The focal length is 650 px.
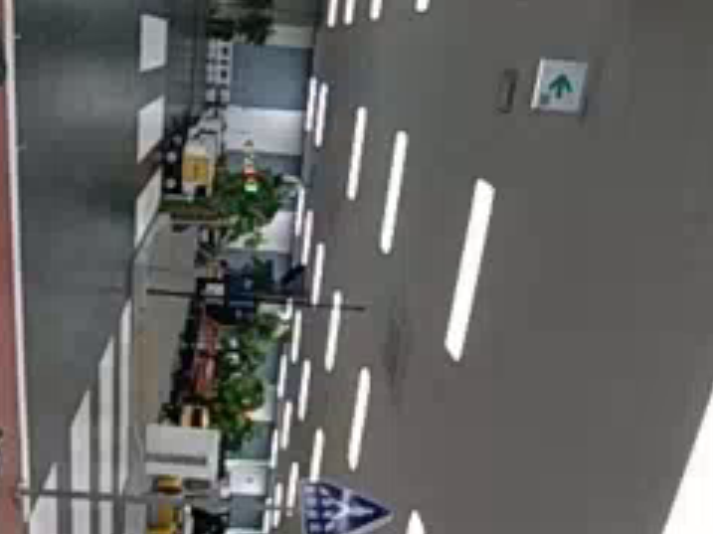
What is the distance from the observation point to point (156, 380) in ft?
27.805

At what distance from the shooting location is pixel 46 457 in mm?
3820

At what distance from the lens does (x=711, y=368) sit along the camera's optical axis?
7.886ft

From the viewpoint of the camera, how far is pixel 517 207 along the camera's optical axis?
4046mm

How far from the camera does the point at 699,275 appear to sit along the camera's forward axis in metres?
2.482

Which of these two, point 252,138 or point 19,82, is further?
point 252,138

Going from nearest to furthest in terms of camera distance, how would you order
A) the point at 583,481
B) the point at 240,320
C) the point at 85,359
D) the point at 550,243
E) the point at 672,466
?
the point at 672,466
the point at 583,481
the point at 550,243
the point at 85,359
the point at 240,320

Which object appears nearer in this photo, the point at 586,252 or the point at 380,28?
the point at 586,252

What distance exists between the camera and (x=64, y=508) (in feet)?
14.059

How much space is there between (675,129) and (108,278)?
444.0 cm

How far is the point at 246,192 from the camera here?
976.5 cm

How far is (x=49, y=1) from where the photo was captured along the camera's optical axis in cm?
325.8

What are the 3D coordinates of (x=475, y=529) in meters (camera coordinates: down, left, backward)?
(1.696, -0.751, -4.334)

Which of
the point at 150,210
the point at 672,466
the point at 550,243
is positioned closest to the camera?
the point at 672,466

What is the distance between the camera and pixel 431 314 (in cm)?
549.6

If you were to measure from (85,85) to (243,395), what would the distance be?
7.849 metres

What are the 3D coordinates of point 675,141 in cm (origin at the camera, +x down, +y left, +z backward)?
(-48.5, -121.1, -265.9)

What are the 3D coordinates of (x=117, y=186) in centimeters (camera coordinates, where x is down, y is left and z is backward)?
(-71.7, 211.7, -549.5)

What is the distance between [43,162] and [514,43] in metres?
2.974

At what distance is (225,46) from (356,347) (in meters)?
7.263

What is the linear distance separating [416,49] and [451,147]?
5.588ft

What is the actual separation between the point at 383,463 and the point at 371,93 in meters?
4.607
